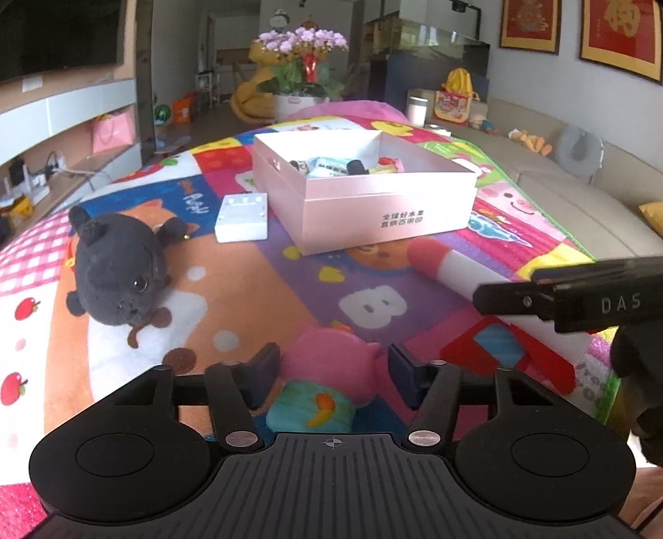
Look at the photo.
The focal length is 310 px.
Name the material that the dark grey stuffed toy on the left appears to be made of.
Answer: Soft plush fabric
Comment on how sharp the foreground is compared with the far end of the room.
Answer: The foreground is fairly clear, while the far end of the room looks softer and less detailed.
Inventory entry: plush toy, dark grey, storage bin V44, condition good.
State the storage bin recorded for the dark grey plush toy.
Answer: V44
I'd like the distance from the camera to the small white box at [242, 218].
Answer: around 279 millimetres
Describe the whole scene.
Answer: A black two-jawed gripper reaches over a brightly patterned cover in a living room, with a pink plush toy between its jaws. A dark grey plush toy, a small white box and an open pink box holding several small items lie further back. Behind them are a pot of pink-purple flowers, a beige sofa and framed red pictures on the wall.
